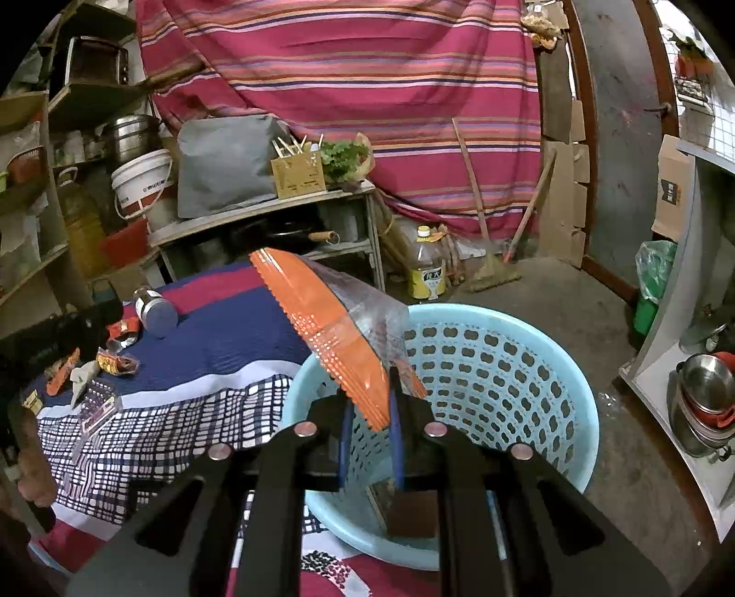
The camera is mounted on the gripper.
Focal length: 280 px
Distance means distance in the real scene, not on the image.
point column 245, row 395 ↔ point column 340, row 136 distance: 112.4 centimetres
real distance point column 319, row 190 to point column 486, row 113: 95.4 centimetres
camera-to-point column 161, row 189 distance: 84.7 centimetres
point column 340, row 136 distance from viewpoint: 104.3 centimetres
camera range to point column 245, row 395: 23.5 centimetres
sensor-to-point column 296, row 495 distance: 5.1 centimetres
depth at point column 319, row 190: 81.6 centimetres
point column 161, row 189 to point column 528, row 163 straight line: 172.9 centimetres
